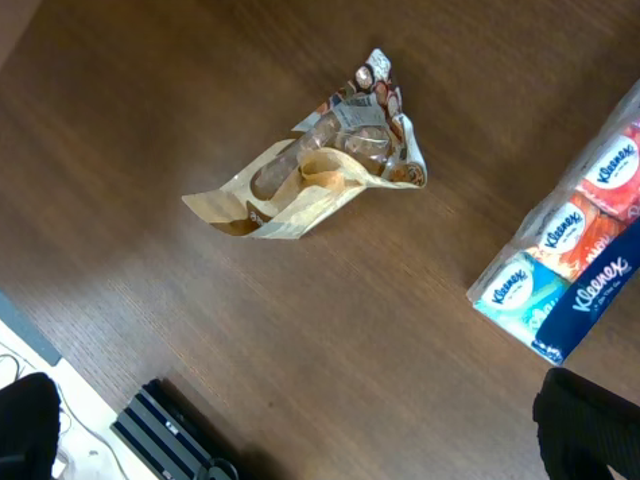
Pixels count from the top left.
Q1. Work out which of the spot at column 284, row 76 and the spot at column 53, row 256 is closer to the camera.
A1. spot at column 284, row 76

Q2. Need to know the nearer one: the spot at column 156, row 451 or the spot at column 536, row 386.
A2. spot at column 536, row 386

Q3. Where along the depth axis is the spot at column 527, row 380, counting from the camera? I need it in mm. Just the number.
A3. 364

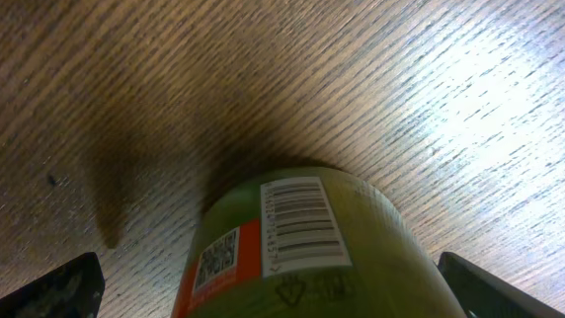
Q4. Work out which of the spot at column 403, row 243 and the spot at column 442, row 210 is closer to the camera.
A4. spot at column 403, row 243

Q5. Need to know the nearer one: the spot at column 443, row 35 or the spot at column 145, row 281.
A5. spot at column 443, row 35

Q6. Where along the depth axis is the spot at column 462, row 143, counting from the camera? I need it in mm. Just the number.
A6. 96

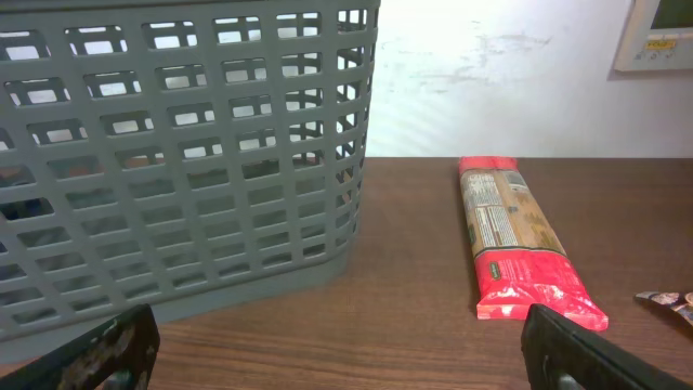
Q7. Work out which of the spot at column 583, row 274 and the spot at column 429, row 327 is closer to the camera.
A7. spot at column 429, row 327

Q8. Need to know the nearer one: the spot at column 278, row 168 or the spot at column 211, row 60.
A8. spot at column 211, row 60

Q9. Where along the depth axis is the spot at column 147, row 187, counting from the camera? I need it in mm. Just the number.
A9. 240

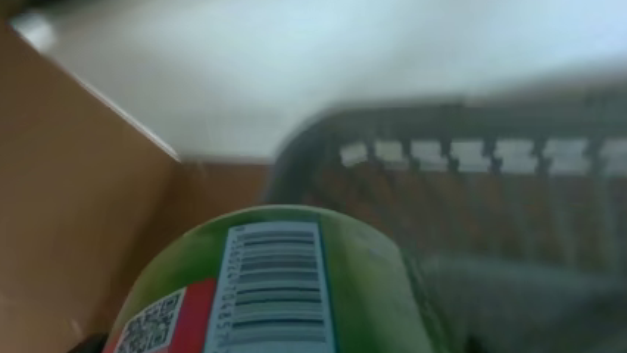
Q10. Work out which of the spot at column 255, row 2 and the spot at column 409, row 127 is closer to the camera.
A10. spot at column 409, row 127

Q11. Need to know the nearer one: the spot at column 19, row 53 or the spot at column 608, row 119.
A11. spot at column 608, row 119

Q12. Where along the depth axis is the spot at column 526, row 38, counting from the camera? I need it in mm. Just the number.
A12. 444

